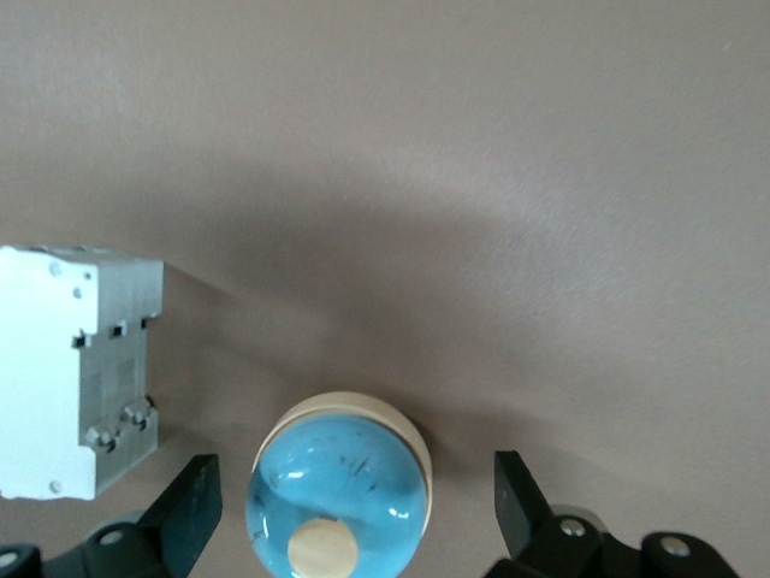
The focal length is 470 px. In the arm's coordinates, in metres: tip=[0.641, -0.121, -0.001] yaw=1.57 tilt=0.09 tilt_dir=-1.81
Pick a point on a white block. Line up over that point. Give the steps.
White block: pixel (78, 422)
Going straight down, the gripper lands at: (357, 460)
Offset right in the image ≈ -0.080 m
Offset up in the image ≈ 0.024 m
Image right, in the arm's axes = (cos(yaw), sin(yaw)) = (cos(1.57), sin(1.57)) = (0.001, 1.000)
Image up, in the arm's axes = (-sin(yaw), cos(yaw)) = (-1.000, 0.001)
Move = offset right * image right + offset up * image up = -0.080 * (0.001, 1.000) + 0.024 * (-1.000, 0.001) = (-0.024, -0.080) m
New position = tip + move = (0.641, -0.121) + (-0.024, -0.080) = (0.617, -0.201) m
Length of the move = sqrt((-0.024)^2 + (-0.080)^2) = 0.084 m
Lined up before the move (within 0.02 m)? 0.084 >= 0.02, so no
